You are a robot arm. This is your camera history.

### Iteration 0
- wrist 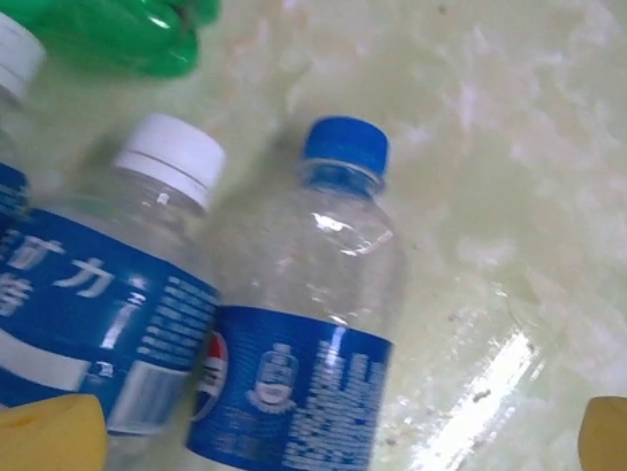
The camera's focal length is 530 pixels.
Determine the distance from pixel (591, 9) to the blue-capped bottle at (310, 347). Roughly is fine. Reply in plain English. 22 cm or so.

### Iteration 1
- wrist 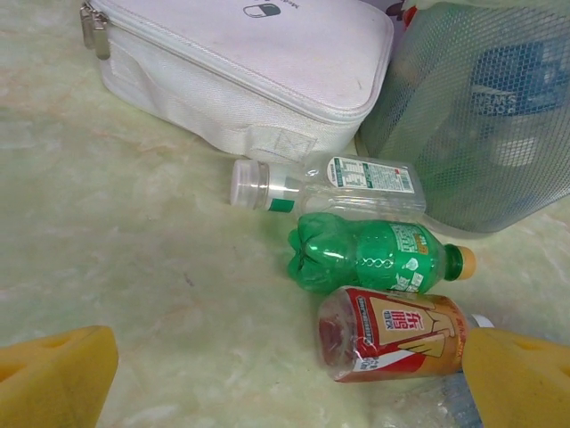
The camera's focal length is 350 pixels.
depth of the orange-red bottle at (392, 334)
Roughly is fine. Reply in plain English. 22 cm, roughly.

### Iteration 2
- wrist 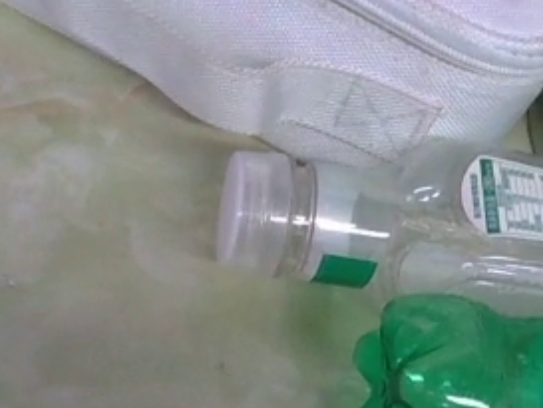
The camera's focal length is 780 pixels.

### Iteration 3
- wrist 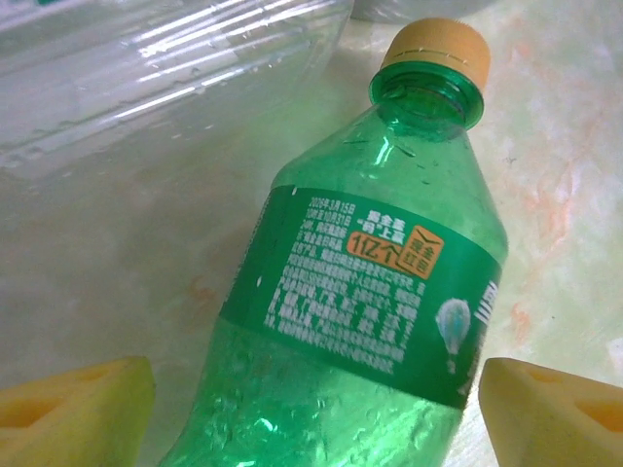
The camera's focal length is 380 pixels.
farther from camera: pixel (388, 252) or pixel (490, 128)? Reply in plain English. Farther: pixel (490, 128)
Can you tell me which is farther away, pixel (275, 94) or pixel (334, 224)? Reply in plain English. The more distant is pixel (275, 94).
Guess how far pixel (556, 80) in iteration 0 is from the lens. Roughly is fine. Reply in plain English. I'd estimate 24 cm.
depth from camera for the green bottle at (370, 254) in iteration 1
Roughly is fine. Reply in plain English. Close to 25 cm.
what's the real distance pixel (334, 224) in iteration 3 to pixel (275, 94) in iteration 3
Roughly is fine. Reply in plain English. I'd say 8 cm.
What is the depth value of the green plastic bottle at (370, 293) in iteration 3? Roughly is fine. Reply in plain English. 7 cm from the camera.
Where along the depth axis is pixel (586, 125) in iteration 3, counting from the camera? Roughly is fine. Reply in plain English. 17 cm, roughly.
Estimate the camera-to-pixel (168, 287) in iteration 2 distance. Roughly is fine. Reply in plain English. 27 cm or so.
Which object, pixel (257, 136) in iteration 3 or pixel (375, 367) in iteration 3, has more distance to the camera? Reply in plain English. My answer is pixel (257, 136) in iteration 3.
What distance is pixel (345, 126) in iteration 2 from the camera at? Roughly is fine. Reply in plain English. Around 28 cm.
